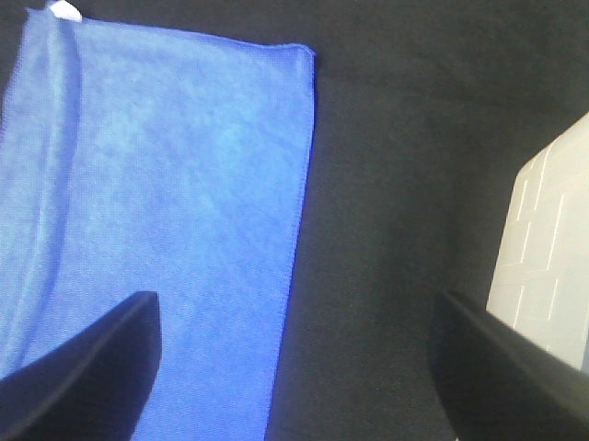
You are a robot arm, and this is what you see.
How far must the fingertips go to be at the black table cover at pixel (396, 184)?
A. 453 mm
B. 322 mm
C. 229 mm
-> B
